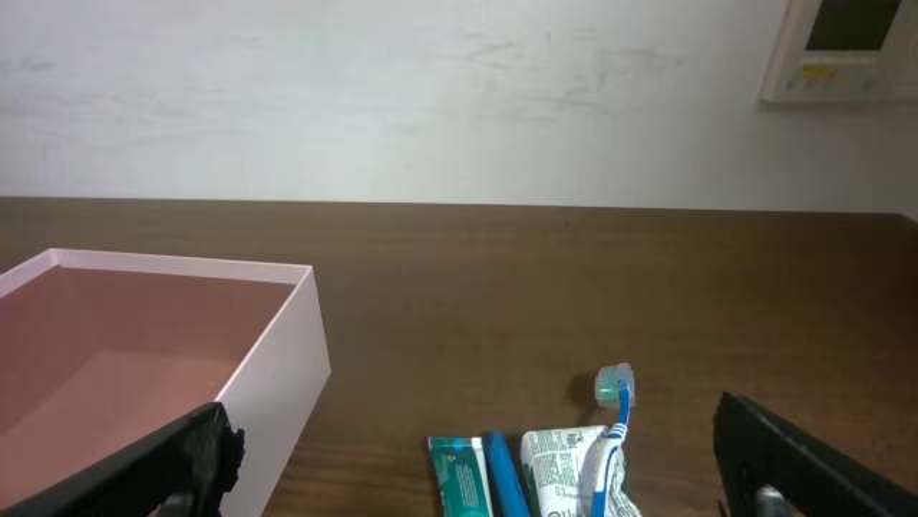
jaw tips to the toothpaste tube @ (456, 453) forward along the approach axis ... 13 centimeters.
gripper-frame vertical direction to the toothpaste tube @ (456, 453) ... Down.
